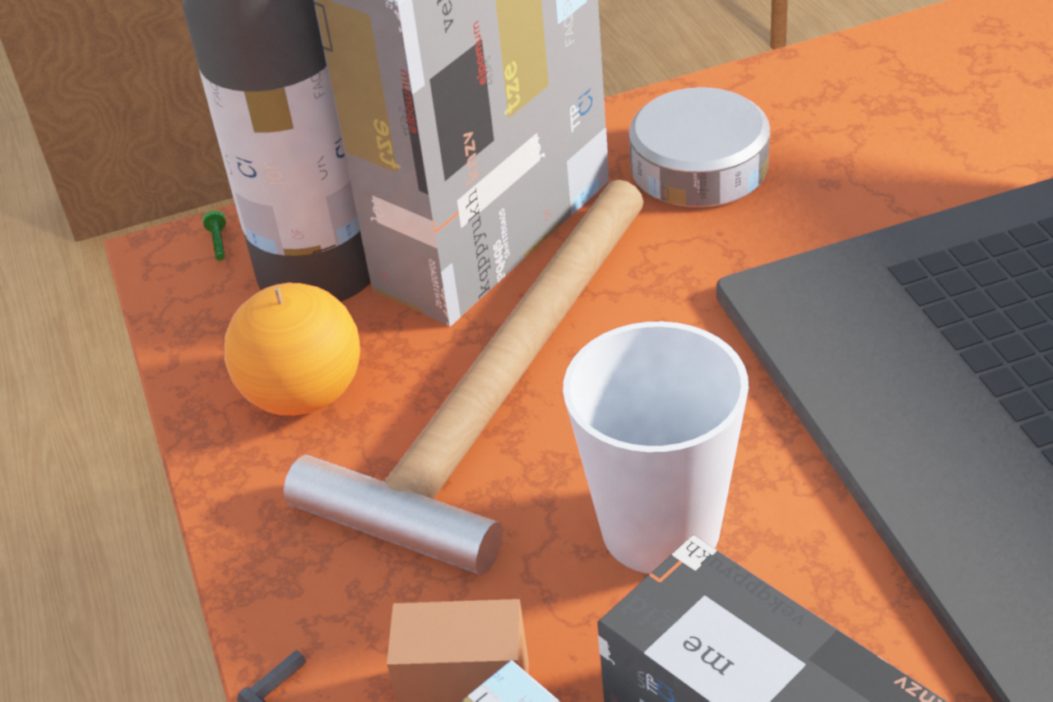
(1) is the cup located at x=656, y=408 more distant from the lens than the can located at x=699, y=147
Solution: No.
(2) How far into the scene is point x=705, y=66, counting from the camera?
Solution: 270 cm from the camera.
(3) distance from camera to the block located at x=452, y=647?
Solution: The camera is 66 cm from the block located at x=452, y=647.
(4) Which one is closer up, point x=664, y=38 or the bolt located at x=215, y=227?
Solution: Closer: the bolt located at x=215, y=227
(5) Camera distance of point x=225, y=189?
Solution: 252 cm from the camera.
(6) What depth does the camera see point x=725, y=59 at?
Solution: About 271 cm from the camera.
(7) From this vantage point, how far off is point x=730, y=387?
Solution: Estimated at 70 cm.
